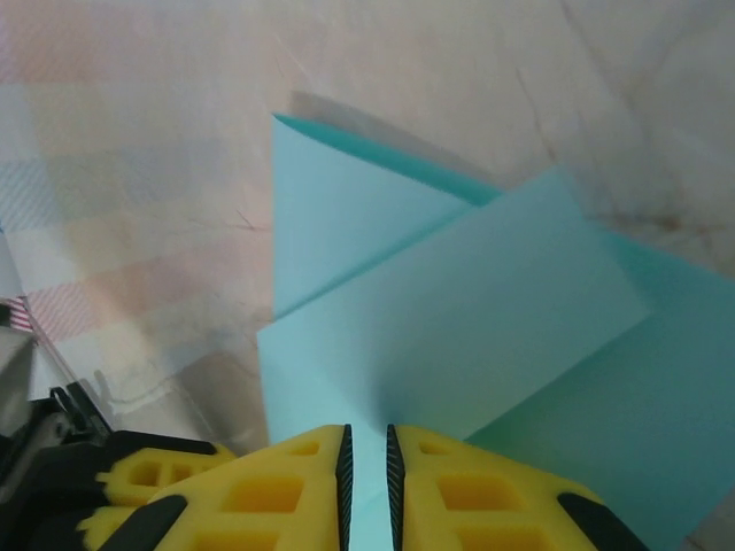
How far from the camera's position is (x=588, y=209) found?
60 millimetres

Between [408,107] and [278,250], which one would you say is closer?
[408,107]

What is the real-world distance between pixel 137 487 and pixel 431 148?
0.485 feet

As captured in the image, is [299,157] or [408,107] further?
[299,157]

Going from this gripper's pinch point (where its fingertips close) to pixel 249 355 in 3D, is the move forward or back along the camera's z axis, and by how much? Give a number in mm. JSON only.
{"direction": "forward", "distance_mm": 56}

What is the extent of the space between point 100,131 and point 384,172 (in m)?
0.155

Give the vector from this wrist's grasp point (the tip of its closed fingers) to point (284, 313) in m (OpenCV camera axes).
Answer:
(-0.023, -0.025, 0.031)

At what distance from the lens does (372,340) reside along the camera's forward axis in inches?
3.89

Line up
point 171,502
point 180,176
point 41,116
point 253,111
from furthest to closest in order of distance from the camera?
point 41,116 > point 180,176 > point 253,111 > point 171,502

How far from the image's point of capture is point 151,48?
0.430 feet

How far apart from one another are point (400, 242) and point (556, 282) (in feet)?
0.097

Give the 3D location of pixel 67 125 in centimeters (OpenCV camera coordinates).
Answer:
(-14.0, -7.2, 21.3)

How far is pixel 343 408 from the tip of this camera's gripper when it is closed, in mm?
23

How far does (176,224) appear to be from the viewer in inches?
6.20

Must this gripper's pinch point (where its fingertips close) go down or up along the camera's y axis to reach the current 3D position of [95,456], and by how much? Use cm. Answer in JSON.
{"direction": "down", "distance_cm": 2.7}

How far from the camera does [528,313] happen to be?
0.231 feet

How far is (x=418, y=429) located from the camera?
0.085 m

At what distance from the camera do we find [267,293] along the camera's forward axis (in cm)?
12.7

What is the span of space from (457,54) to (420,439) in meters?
0.064

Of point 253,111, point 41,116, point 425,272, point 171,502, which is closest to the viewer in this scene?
point 171,502

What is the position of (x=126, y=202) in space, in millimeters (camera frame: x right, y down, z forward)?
(-98, -31, 188)

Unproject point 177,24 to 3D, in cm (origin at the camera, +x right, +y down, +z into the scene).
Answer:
(-4.8, -6.6, 11.7)

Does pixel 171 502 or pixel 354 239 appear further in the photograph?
pixel 354 239

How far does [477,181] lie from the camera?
0.070 meters

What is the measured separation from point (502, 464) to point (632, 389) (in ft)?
0.073

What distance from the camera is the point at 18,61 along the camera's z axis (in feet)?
0.781

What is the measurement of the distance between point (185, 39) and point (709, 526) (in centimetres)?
14.5
